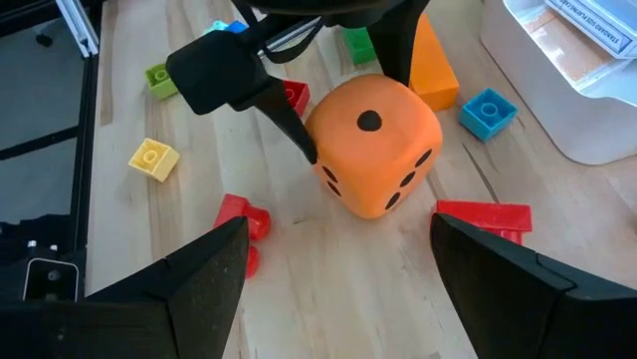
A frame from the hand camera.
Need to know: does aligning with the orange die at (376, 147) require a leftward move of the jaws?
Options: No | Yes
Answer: No
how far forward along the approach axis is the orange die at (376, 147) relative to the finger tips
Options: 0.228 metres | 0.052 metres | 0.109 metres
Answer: 0.109 metres
